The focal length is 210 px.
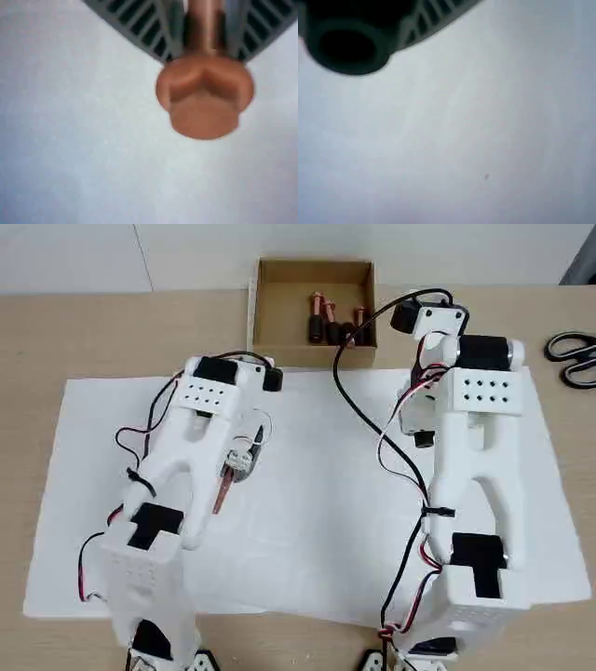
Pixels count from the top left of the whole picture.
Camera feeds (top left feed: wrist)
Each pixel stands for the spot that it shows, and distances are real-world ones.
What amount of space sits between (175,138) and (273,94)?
83 millimetres

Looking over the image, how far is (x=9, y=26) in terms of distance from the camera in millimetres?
141

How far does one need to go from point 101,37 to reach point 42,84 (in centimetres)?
6.3

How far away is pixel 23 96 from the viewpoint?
0.173 meters

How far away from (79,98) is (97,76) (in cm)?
2.6

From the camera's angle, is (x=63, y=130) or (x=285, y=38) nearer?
(x=285, y=38)

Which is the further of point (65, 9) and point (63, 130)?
point (63, 130)

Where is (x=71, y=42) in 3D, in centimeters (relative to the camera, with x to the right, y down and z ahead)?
(-5.3, -4.8, 14.5)

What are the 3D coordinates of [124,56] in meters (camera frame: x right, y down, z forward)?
(-0.018, -0.039, 0.149)

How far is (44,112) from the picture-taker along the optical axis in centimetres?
18.1

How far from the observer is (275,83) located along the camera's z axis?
152 mm

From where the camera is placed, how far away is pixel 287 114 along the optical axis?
16.6 centimetres

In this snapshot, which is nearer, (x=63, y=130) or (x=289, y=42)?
(x=289, y=42)

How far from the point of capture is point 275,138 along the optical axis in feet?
0.589

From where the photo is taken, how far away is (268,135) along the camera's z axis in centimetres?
17.8

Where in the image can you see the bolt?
[205, 100]

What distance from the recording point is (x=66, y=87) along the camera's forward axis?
0.166 metres
